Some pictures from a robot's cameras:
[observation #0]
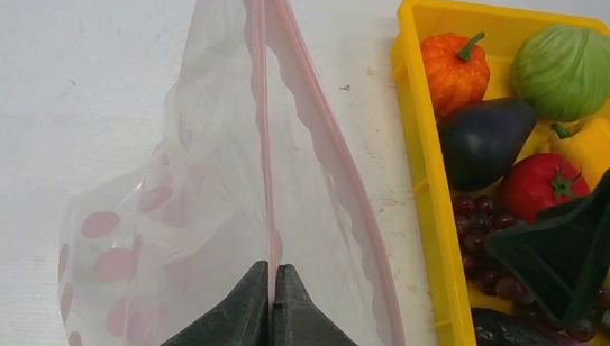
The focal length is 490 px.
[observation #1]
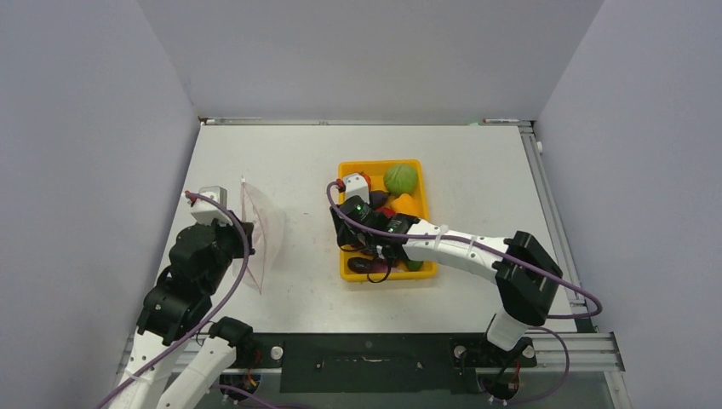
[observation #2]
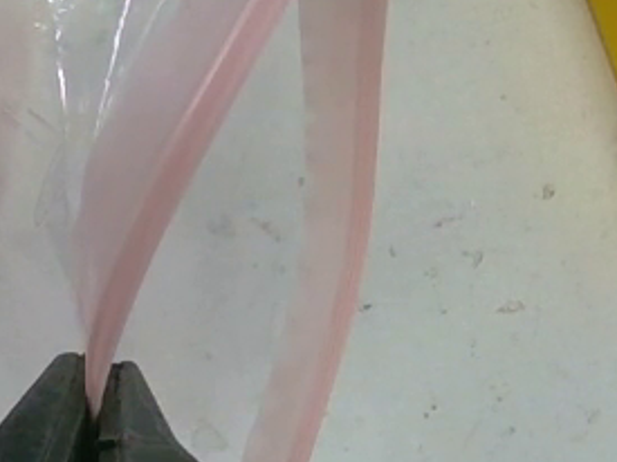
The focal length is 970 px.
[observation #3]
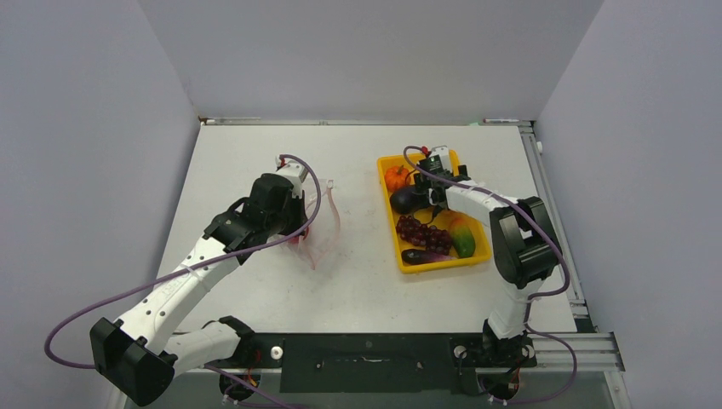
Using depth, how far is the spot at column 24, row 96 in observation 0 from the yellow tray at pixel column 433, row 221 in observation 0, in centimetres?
37
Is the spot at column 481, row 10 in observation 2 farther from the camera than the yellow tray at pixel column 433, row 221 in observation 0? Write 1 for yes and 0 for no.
0
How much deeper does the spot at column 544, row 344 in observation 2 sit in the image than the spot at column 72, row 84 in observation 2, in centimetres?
6
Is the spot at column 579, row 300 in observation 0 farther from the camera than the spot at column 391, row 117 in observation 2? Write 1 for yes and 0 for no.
0
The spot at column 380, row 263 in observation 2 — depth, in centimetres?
36
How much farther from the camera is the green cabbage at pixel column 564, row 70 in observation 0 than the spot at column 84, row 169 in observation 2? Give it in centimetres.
17
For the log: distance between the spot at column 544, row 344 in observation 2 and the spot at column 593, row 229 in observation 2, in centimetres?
5
